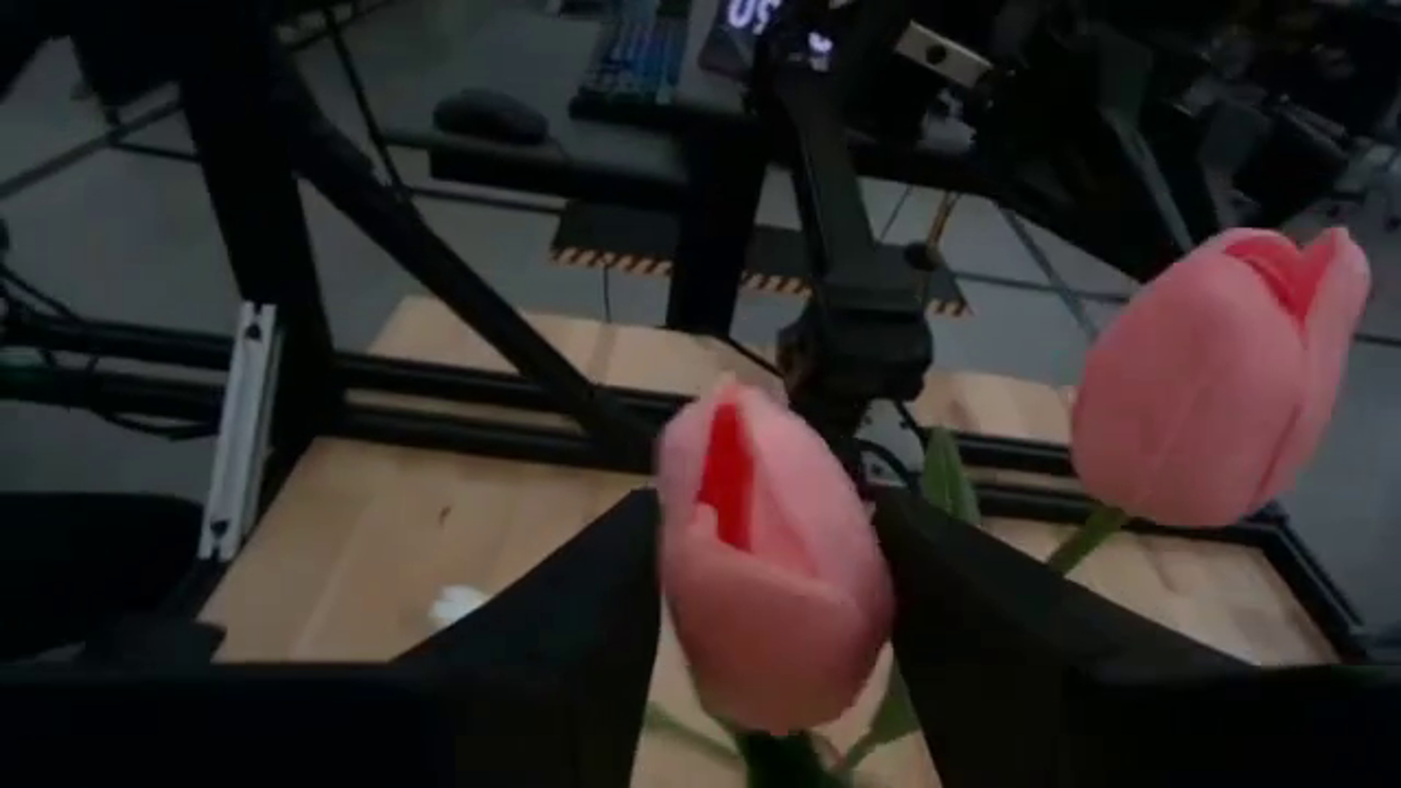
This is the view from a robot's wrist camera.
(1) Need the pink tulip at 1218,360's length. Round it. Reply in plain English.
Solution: My estimate is 5 centimeters.
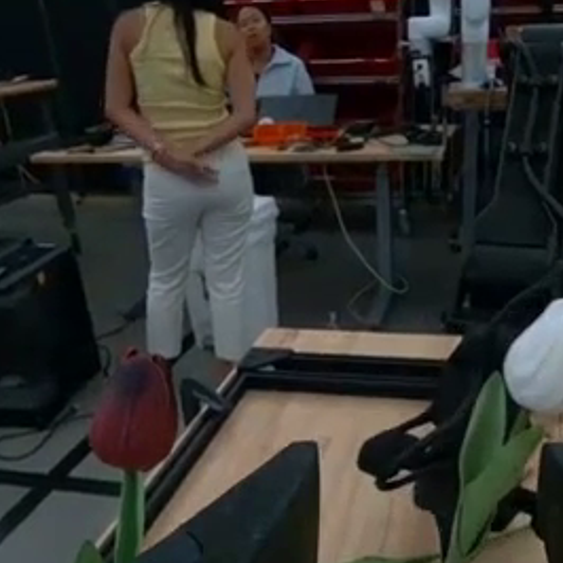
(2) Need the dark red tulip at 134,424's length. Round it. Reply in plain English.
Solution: My estimate is 4 centimeters.
